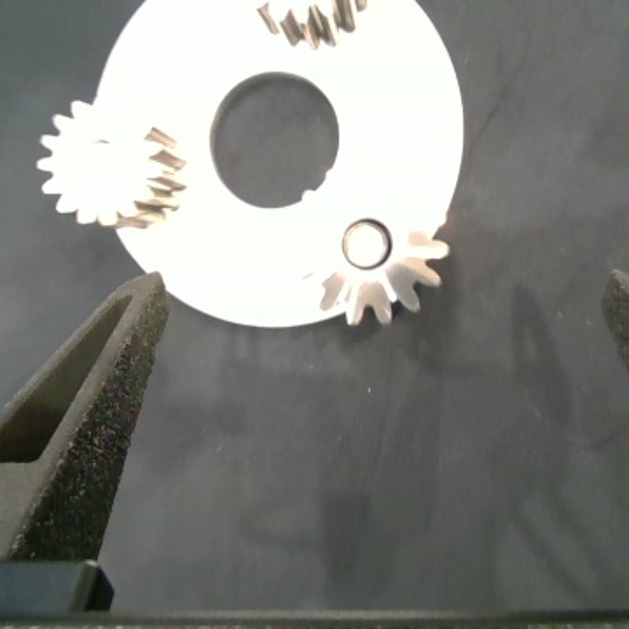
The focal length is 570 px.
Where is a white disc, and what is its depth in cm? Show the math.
Location: (241, 255)
Opposite edges: (279, 37), (279, 325)
Span in the image = 325 - 37 = 288 px
Real span ≈ 10.6 cm
Depth = focal length · real span / span in the image = 570 · 10.6 / 288 = 21.0 cm
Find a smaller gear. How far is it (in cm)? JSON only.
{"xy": [117, 184], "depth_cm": 19.1}
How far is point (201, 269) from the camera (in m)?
0.220
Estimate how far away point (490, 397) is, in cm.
21.4
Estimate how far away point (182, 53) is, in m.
0.213
